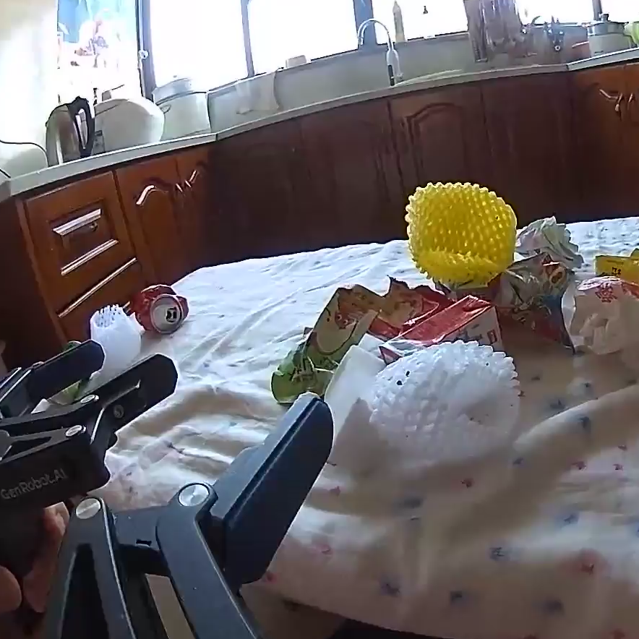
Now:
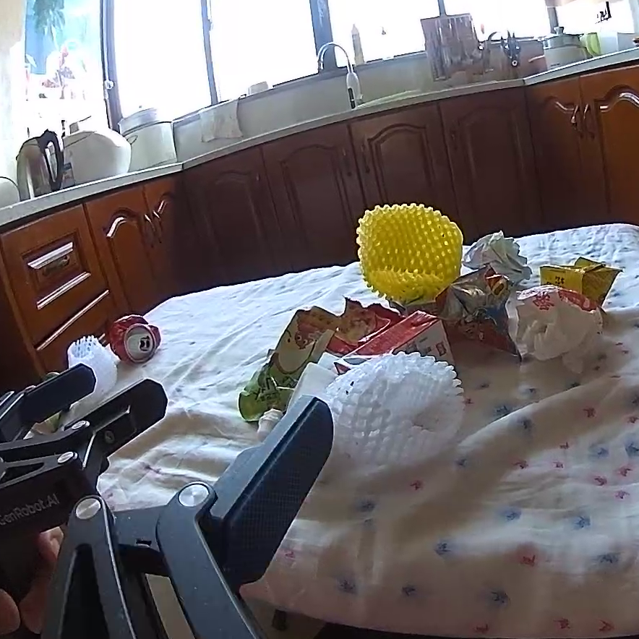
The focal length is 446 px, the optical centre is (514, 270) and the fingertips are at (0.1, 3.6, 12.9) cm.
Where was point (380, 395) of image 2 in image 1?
[438, 387]
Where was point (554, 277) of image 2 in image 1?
[611, 267]
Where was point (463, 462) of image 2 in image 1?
[520, 460]
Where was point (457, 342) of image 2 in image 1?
[509, 331]
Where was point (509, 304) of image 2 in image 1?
[566, 294]
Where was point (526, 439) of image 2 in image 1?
[584, 438]
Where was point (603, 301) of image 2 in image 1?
out of view
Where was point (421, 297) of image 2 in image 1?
[471, 281]
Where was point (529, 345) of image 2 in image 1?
[586, 338]
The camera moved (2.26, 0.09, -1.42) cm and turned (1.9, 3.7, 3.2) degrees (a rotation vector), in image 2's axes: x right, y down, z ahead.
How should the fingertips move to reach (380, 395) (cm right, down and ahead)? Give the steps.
In image 1: (438, 387)
Lens distortion: too large to triangulate
Depth by eye ≈ 21.6 cm
Right of the camera ≈ -6.9 cm
Down from the camera ≈ 6.4 cm
Offset = (right, down, depth) − fingertips = (-6.9, 6.4, 21.6) − (0.1, 3.6, 12.9) = (-7.0, 2.8, 8.7) cm
Between the fingers? no
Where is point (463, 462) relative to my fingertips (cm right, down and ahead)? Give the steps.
In image 1: (520, 460)
Lens distortion: too large to triangulate
Depth by eye ≈ 23.3 cm
Right of the camera ≈ -2.9 cm
Down from the camera ≈ 10.8 cm
Offset = (right, down, depth) − fingertips = (-2.9, 10.8, 23.3) − (0.1, 3.6, 12.9) = (-3.0, 7.2, 10.4) cm
Between the fingers? no
